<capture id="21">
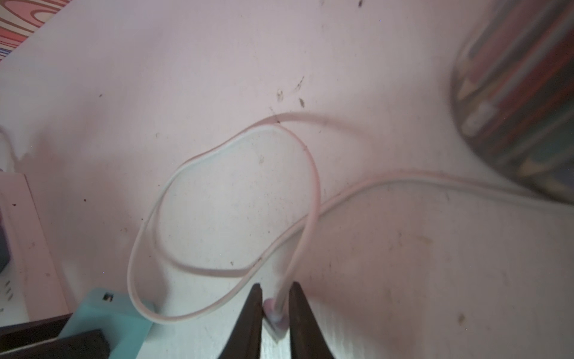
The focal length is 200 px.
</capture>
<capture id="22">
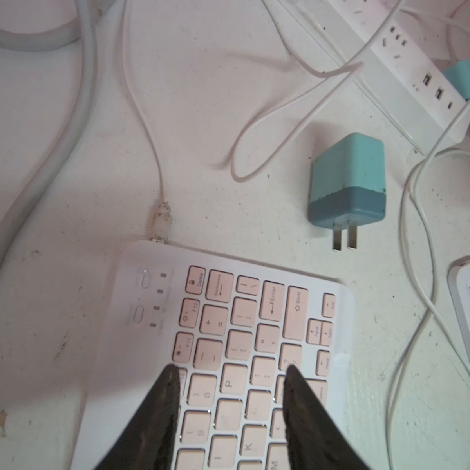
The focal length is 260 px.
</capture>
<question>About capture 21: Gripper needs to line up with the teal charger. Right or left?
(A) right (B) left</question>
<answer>B</answer>
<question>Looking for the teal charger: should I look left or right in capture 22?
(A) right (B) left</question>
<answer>A</answer>
